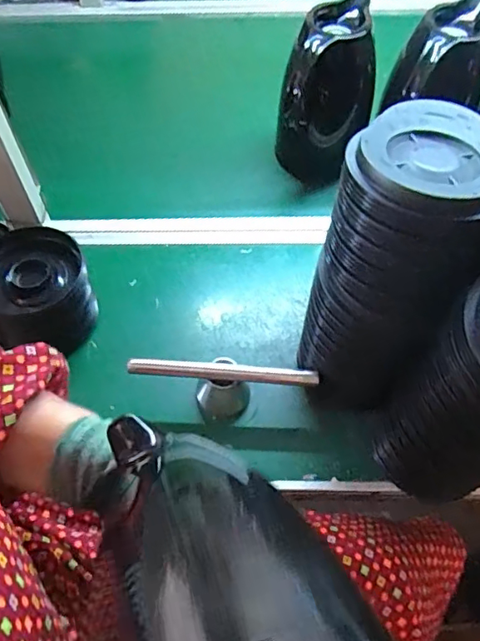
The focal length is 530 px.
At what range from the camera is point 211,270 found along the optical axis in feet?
2.339

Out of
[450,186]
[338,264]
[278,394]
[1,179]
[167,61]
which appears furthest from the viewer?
[167,61]

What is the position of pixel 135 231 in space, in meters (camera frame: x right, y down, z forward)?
(-0.146, -0.122, 0.744)

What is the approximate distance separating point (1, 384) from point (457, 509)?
30.57 inches

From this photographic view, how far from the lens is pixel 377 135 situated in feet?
1.347

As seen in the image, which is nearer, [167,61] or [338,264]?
[338,264]

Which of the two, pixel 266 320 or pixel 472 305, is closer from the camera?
pixel 472 305

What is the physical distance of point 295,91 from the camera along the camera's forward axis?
675mm

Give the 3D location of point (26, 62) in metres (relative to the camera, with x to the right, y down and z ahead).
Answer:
(-0.389, -0.467, 0.979)

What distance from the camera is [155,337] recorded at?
65.9 cm

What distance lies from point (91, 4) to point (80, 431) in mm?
989

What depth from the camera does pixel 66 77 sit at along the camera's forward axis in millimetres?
1023

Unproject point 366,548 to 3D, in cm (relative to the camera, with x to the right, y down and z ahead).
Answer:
(10.6, 19.2, 44.3)

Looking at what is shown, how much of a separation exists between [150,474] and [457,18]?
674 mm

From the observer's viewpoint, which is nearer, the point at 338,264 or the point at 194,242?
the point at 338,264

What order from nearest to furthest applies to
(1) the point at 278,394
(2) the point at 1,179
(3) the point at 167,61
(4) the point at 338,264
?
(4) the point at 338,264 → (1) the point at 278,394 → (2) the point at 1,179 → (3) the point at 167,61

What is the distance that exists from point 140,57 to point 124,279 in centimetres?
58.4

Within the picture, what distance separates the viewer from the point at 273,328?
663 millimetres

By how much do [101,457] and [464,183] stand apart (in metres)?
0.311

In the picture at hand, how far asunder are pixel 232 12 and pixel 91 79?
11.67 inches

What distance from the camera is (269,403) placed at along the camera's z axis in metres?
0.612

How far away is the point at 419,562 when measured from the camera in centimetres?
46.1

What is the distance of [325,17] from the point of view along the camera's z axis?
0.687 metres
